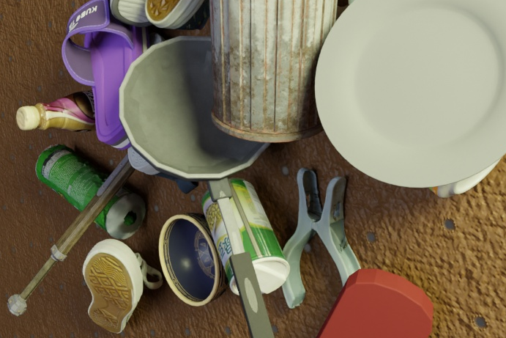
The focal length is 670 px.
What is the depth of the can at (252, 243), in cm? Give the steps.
Edges: (230, 180), (277, 288)
Physical size parallel to the image plane: about 13.3 cm
Size in the image = sqrt((277 - 230)^2 + (288 - 180)^2) = 118 px
Depth = focal length * physical size / size in the image = 670 * 13.3 / 118 = 75.5 cm
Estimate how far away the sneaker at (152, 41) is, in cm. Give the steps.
Edges: (144, 28), (182, 192)
Physical size parallel to the image plane: about 21.5 cm
Size in the image = sqrt((182 - 144)^2 + (192 - 28)^2) = 168 px
Depth = focal length * physical size / size in the image = 670 * 21.5 / 168 = 85.7 cm
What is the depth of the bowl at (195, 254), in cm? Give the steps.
Edges: (175, 214), (202, 306)
Physical size parallel to the image plane: about 11.9 cm
Size in the image = sqrt((202 - 175)^2 + (306 - 214)^2) = 96 px
Depth = focal length * physical size / size in the image = 670 * 11.9 / 96 = 83.1 cm
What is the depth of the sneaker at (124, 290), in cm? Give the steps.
Edges: (139, 254), (88, 315)
Physical size parallel to the image plane: about 11.6 cm
Size in the image = sqrt((139 - 88)^2 + (315 - 254)^2) = 80 px
Depth = focal length * physical size / size in the image = 670 * 11.6 / 80 = 97.2 cm
